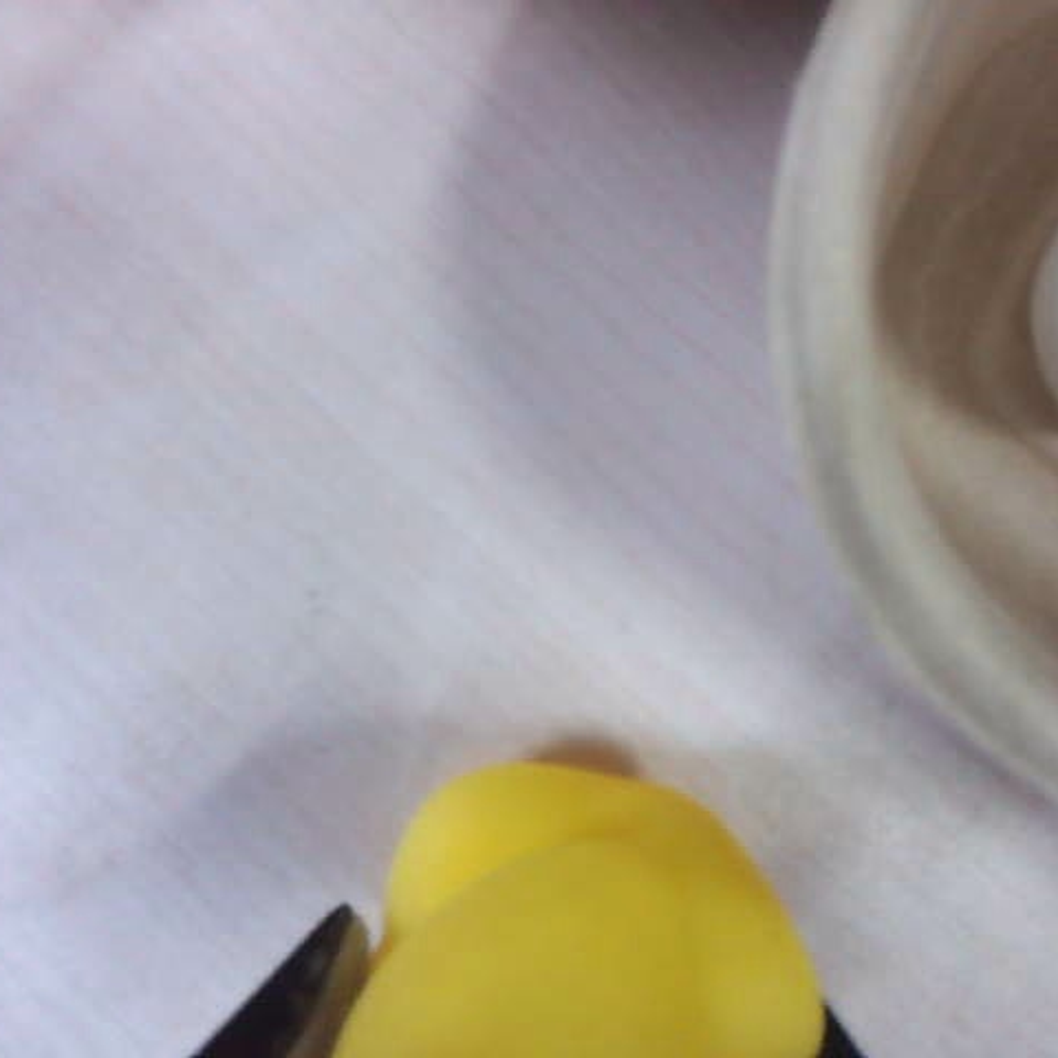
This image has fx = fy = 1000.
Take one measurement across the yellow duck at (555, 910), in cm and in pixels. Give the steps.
Actual size ~ 3.7 cm
Endpoints: (386, 910), (781, 910)
Apparent size = 781 - 386 = 395 px
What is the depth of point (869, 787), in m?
0.12
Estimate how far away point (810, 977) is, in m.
0.09
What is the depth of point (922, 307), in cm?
11.4
